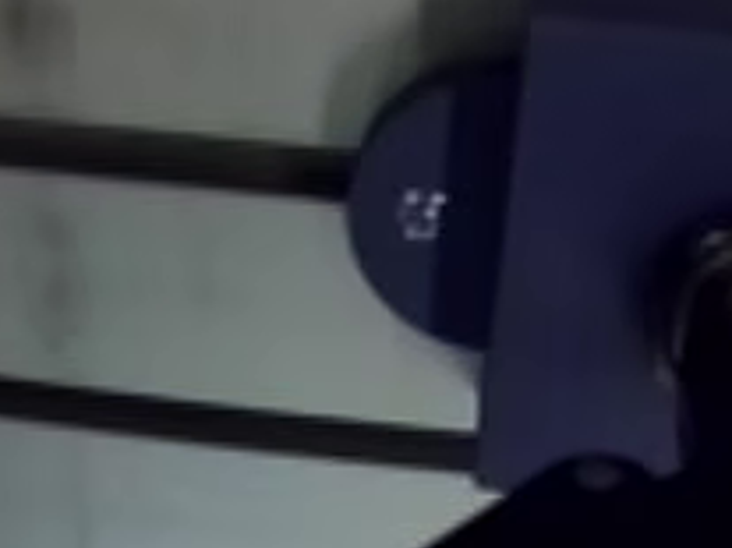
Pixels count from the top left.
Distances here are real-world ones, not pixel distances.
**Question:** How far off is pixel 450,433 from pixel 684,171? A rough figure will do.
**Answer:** Looks like 0.08 m.

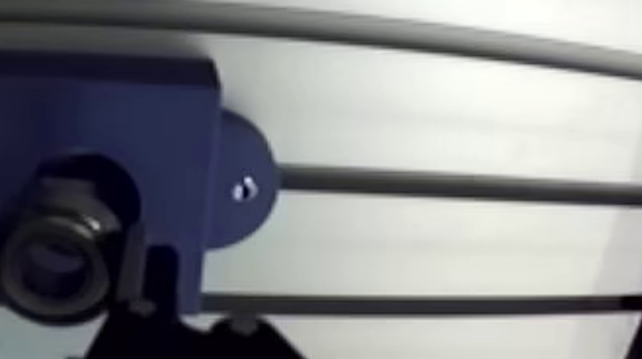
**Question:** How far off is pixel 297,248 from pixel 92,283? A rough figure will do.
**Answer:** Looks like 0.10 m.

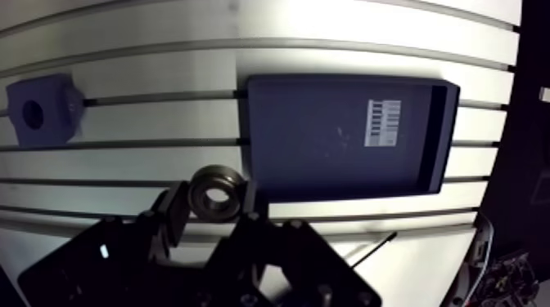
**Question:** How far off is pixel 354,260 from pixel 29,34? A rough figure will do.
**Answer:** Looks like 0.48 m.

